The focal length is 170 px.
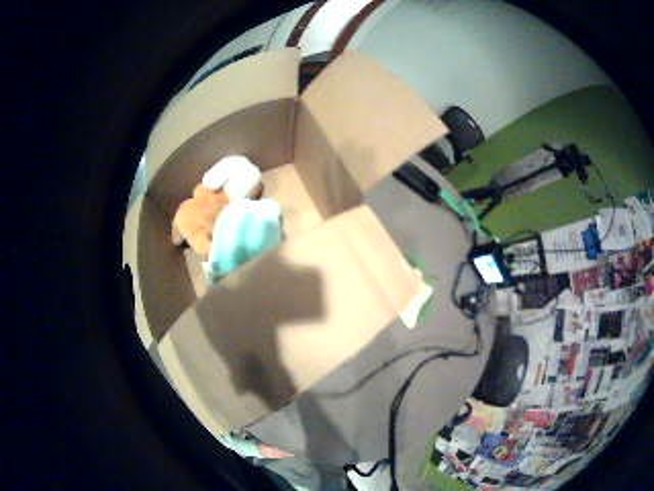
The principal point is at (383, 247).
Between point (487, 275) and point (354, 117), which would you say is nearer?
point (354, 117)

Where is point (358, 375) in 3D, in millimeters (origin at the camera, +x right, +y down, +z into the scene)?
(-47, 239, 250)

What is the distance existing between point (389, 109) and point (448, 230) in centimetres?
39.7

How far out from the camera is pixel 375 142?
0.110m

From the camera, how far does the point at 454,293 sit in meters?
0.393

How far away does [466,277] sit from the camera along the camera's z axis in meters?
0.442

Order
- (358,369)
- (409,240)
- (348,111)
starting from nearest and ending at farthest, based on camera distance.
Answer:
(348,111) < (358,369) < (409,240)

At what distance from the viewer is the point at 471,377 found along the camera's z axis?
372mm

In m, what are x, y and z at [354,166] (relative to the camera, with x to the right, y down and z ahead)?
(-0.022, -0.060, 0.115)

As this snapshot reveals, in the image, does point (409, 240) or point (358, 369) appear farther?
point (409, 240)

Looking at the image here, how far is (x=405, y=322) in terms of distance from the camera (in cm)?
32.2

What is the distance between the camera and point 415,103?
10.3cm

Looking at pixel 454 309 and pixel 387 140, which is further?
pixel 454 309

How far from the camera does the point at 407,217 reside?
39.1 cm

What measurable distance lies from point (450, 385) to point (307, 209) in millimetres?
532

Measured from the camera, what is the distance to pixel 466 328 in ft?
1.313

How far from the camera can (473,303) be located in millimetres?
385

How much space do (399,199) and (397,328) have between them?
0.290m

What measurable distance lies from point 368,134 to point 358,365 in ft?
1.119

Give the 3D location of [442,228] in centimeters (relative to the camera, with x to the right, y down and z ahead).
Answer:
(16.2, -5.3, 44.3)

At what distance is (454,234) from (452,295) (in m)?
0.179

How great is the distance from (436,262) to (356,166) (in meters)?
0.335

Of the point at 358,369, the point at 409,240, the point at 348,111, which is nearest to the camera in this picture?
the point at 348,111
